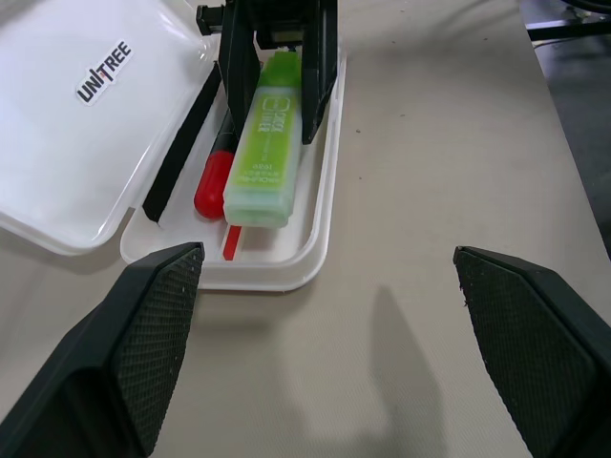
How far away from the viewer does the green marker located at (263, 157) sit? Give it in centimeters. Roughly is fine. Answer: Roughly 15 centimetres.
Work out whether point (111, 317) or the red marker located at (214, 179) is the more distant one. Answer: My answer is the red marker located at (214, 179).
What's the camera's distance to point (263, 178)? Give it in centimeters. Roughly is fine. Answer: About 14 centimetres from the camera.
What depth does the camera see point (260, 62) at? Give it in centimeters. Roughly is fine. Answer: 21 centimetres from the camera.
